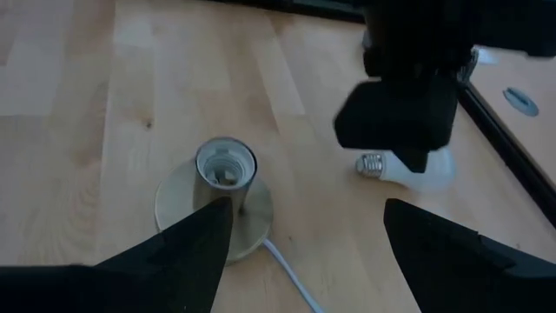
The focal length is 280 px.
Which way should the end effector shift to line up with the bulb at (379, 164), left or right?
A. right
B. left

A

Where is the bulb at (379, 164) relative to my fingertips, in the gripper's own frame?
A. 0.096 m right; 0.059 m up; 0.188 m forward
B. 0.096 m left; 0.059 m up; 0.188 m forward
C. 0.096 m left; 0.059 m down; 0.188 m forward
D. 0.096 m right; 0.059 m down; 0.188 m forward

D

